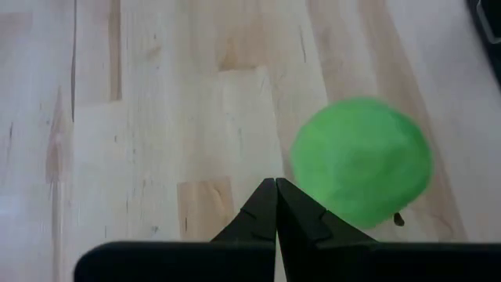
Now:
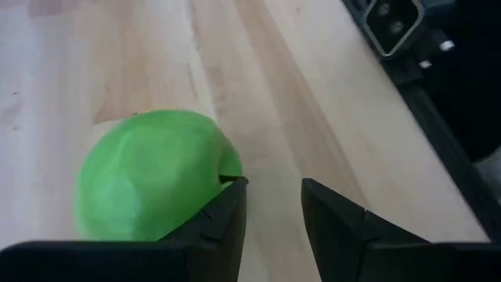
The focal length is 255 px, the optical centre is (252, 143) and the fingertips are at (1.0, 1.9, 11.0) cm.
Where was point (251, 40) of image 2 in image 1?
[360, 10]
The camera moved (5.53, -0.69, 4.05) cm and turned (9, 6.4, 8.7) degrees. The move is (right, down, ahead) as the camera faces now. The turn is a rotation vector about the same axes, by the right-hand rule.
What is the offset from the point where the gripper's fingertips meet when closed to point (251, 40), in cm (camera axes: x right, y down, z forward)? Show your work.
In image 1: (360, 10)
Lens distortion: small
With the camera's turn undone = (360, 10) rotated by (-9, -6.4, -8.7) degrees = (306, 50)
Parallax in x = 306 - 251 = 55 px
Pixels from centre = 306 - 252 = 54 px
Depth = (focal length * move right - pixels from centre * move ahead) / parallax = (255 * 5.53 - 54 * 4.05) / 55 = (1410.15 - 218.7) / 55 = 1191.45 / 55 = 21.7 cm
Right of the camera = (x - centre x) * depth / focal length = (251 - 252) * 21.7 / 255 = -0.1 cm
Down from the camera = (y - centre y) * depth / focal length = (40 - 143) * 21.7 / 255 = -8.8 cm
Offset = (right, down, depth) - fingertips = (-0.1, -8.8, 21.7) - (1.0, 1.9, 11.0) = (-1.1, -10.7, 10.7) cm
If I closed now, would that point be between the fingertips? no
